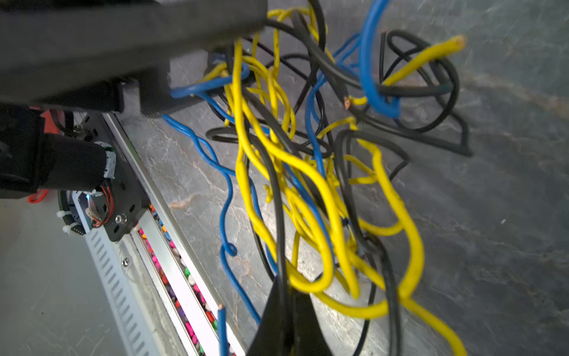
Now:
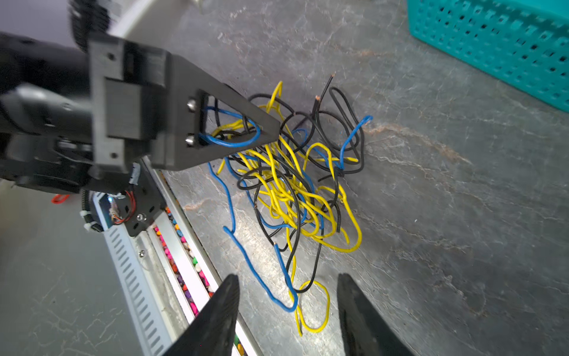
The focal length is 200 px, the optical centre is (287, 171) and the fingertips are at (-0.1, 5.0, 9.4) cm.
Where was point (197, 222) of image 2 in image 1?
[186, 223]
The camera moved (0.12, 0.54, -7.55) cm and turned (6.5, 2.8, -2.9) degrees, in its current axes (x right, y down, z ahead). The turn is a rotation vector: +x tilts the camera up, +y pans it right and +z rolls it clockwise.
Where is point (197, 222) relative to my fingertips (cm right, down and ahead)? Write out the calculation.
Match in image 1: (186, 223)
Lens distortion: small
With the camera's turn undone = (186, 223) rotated by (-6.5, -2.8, 2.9) degrees = (166, 244)
Disparity in x = 166 - 197 = -31 px
Pixels from centre = 166 - 287 = -121 px
Depth = (focal length * move right - pixels from centre * move ahead) / disparity = (200 * 0.12 - (-121) * (-7.55)) / (-31) = (24 - 913.55) / (-31) = -889.55 / (-31) = 28.7 cm
Right of the camera ≈ -12.9 cm
Down from the camera ≈ 6.9 cm
Offset = (right, down, depth) - fingertips = (-12.9, 6.9, 28.7) - (-0.1, 5.0, 9.4) = (-12.8, 1.9, 19.3) cm
Would the fingertips close on that exact spot? no
